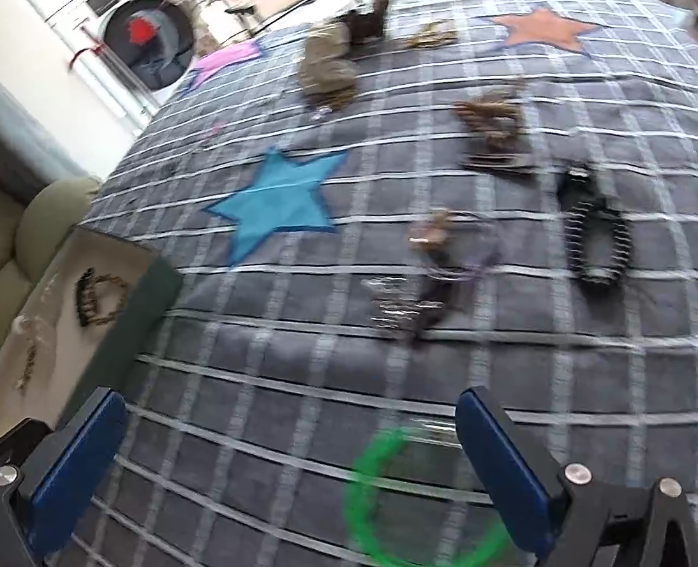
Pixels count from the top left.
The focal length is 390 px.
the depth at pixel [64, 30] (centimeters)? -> 104.0 cm.
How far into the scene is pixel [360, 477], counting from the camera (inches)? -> 6.4 in.
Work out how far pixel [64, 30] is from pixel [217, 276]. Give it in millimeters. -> 1661 mm.
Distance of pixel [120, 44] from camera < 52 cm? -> Nope.
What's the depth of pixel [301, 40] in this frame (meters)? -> 0.482 m.
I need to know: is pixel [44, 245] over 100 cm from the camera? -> Nope.
